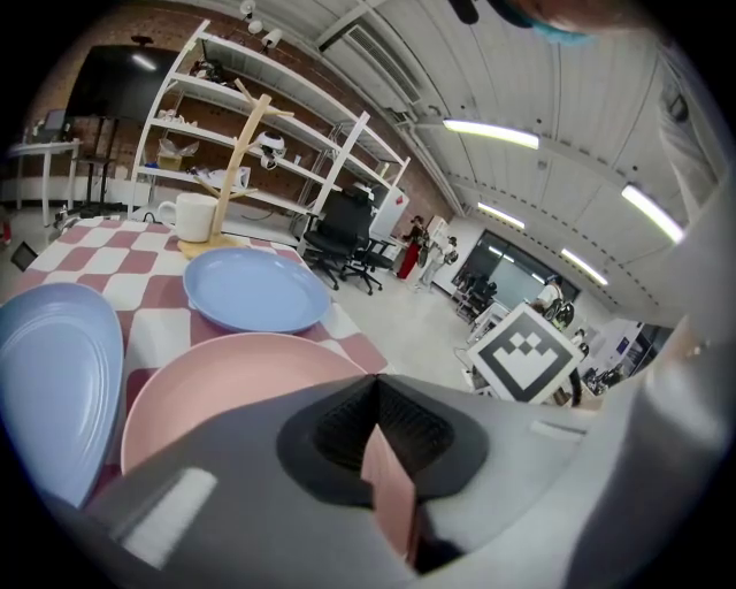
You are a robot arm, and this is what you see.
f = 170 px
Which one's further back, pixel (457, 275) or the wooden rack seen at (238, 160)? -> pixel (457, 275)
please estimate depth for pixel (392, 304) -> 2.43 metres
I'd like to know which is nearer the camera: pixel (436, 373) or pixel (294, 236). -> pixel (436, 373)
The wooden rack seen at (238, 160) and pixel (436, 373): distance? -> 1.89 metres
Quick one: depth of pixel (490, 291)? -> 3.93 metres
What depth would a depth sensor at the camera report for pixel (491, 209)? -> 3.38 metres
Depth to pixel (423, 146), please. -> 2.45 metres
